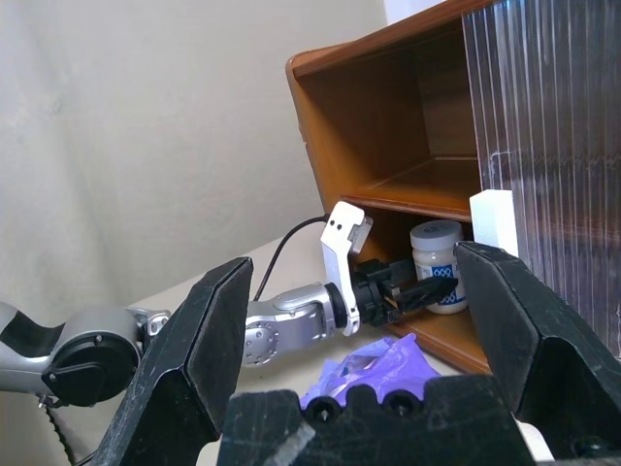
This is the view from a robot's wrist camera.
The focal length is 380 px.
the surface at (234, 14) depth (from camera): 69.7 centimeters
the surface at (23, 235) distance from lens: 60.1 centimeters
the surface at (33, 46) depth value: 56.6 centimeters
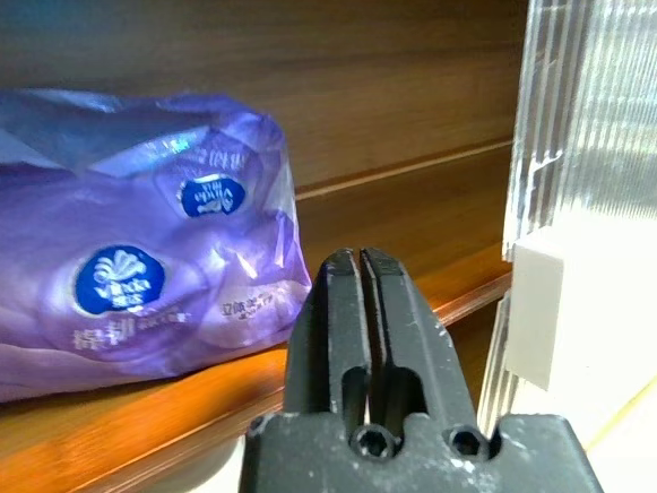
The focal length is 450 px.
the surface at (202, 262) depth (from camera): 15.1 centimeters
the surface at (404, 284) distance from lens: 8.7 centimeters
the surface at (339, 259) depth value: 9.7 centimeters
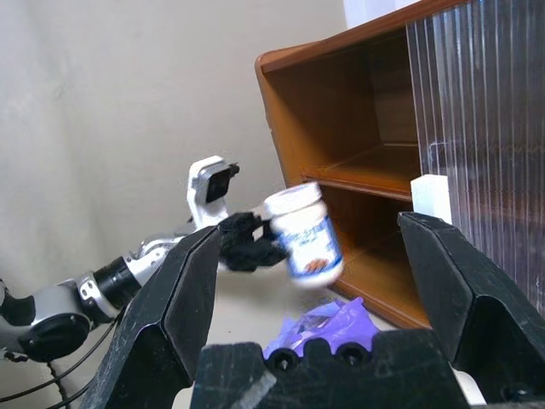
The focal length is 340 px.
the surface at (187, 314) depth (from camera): 7.4 centimeters
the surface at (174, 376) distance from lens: 7.0 centimeters
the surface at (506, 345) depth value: 6.1 centimeters
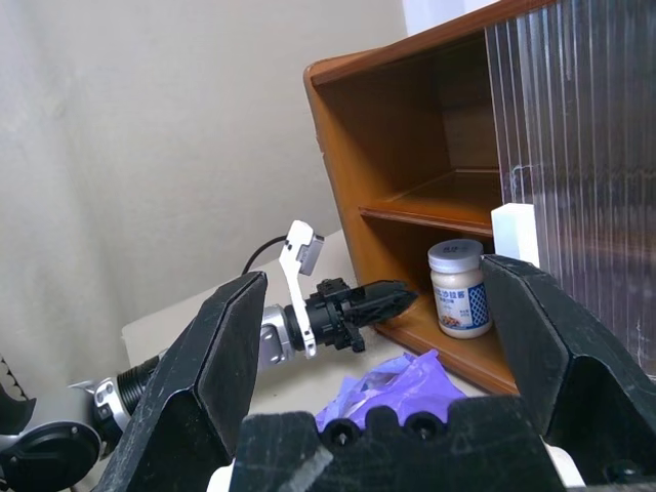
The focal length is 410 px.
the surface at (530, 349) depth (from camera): 7.7 centimeters
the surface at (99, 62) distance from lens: 61.4 centimeters
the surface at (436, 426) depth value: 5.8 centimeters
